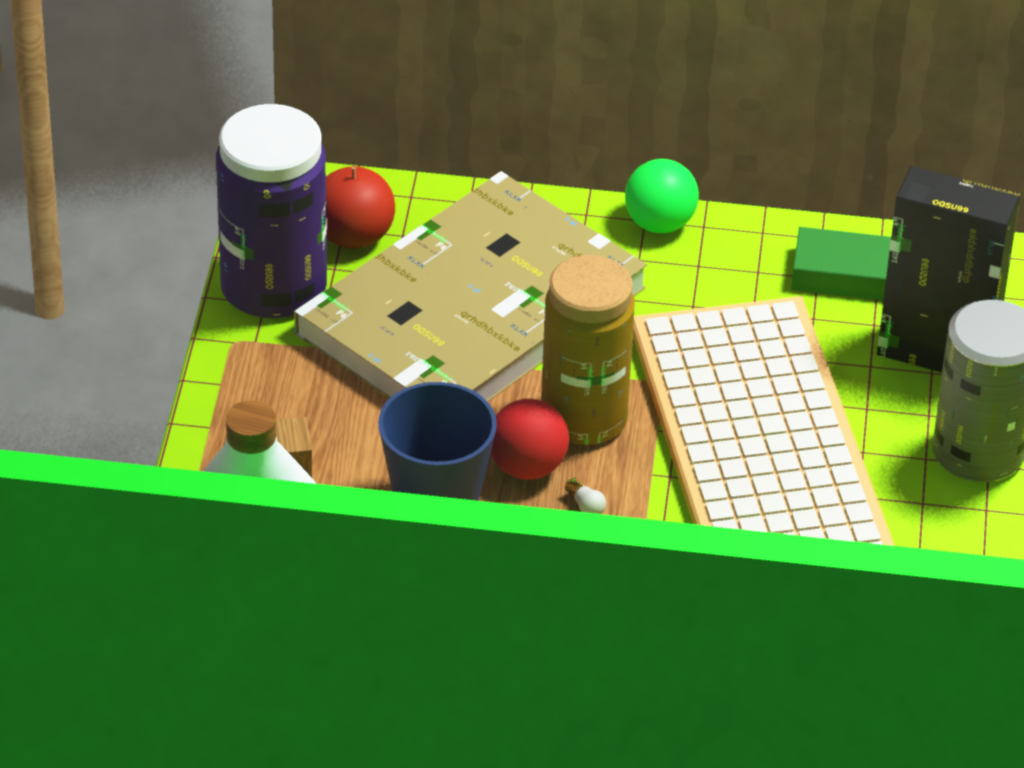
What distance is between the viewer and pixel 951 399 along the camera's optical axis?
2.711 meters

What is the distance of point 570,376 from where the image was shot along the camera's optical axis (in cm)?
271.7

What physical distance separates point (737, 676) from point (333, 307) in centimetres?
81.5

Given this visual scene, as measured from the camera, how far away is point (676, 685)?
2.096 meters

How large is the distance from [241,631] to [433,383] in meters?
0.607

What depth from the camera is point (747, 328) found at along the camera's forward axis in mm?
2836

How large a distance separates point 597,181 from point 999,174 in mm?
332

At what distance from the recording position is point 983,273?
9.036 feet

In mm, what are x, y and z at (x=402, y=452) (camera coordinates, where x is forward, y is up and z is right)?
(2712, -48, -76)

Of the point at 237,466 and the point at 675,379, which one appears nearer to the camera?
the point at 237,466

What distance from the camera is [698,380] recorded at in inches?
110.06

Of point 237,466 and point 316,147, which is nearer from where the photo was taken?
point 237,466

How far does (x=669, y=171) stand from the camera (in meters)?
2.902

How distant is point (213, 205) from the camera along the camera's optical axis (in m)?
3.931

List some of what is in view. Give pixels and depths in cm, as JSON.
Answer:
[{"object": "ball", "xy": [661, 196], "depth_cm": 289.5}]

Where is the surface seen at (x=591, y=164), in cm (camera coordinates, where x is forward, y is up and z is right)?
(322.2, 18.2, 6.6)

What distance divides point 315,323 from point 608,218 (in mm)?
263

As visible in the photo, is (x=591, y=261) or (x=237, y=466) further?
(x=591, y=261)
